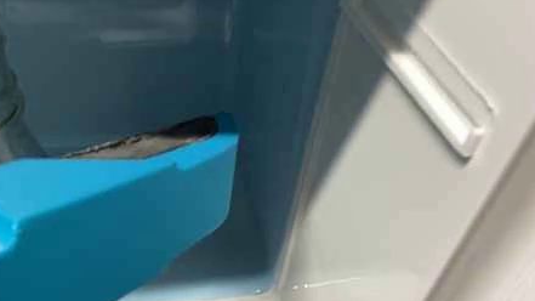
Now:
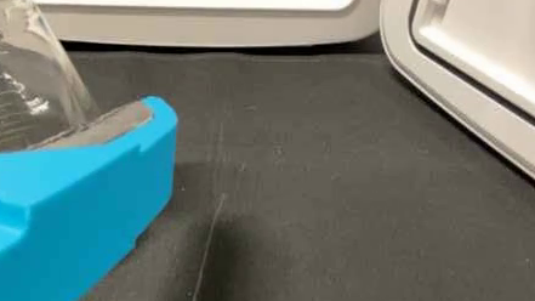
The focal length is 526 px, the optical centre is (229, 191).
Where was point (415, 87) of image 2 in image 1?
out of view
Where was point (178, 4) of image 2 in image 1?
out of view
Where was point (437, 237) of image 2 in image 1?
out of view
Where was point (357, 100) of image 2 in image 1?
out of view
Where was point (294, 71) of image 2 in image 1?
out of view
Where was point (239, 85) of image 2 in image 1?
out of view
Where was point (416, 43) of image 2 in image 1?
out of view
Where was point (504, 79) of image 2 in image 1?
out of view
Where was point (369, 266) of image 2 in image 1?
out of view
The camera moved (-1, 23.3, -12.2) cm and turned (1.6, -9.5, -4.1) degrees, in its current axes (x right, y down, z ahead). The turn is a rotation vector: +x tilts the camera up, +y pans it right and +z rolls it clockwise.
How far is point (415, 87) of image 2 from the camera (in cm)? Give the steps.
In image 1: out of view, so can't triangulate
Depth by eye ~ 31.5 cm
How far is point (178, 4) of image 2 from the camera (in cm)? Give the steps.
In image 1: out of view, so can't triangulate
Depth by eye ~ 32.7 cm
